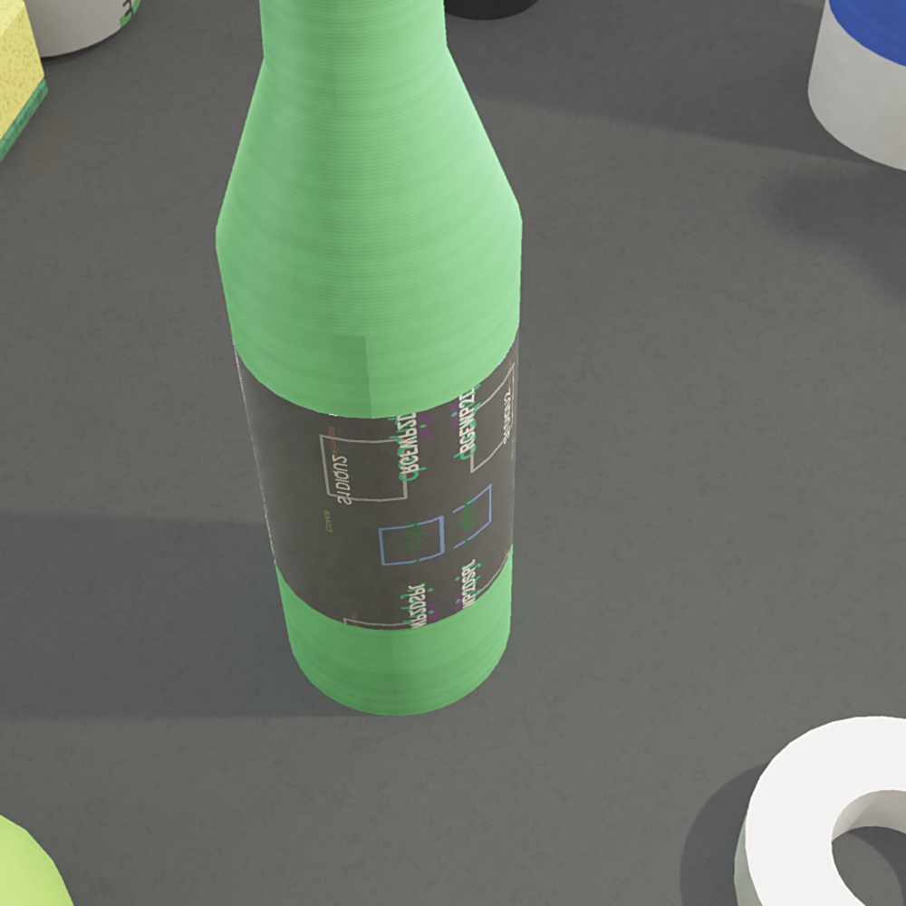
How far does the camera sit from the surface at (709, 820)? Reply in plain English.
34.7 centimeters, roughly.
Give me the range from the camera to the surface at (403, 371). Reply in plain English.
Estimated at 27.0 centimeters.
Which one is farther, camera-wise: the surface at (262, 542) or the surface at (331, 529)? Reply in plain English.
Probably the surface at (262, 542).
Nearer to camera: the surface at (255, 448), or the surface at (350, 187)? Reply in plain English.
It looks like the surface at (350, 187) is nearer.
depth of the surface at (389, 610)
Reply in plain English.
Approximately 32.9 centimeters.
